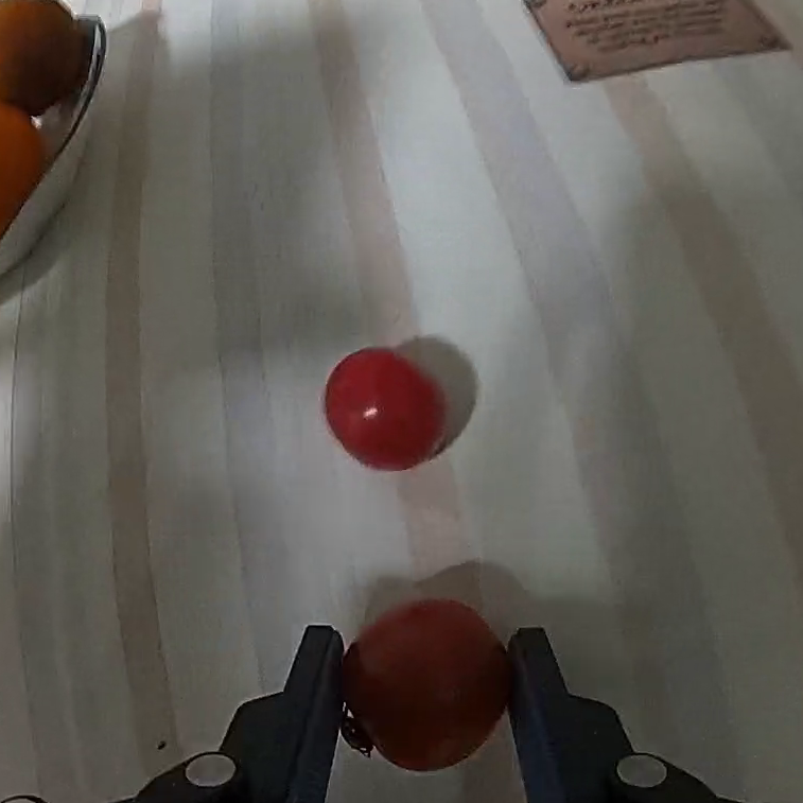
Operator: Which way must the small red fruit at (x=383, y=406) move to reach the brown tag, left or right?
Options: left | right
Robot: right
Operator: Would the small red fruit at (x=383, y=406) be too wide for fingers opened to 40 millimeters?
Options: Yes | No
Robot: No
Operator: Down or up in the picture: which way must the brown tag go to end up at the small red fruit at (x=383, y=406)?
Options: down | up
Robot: down
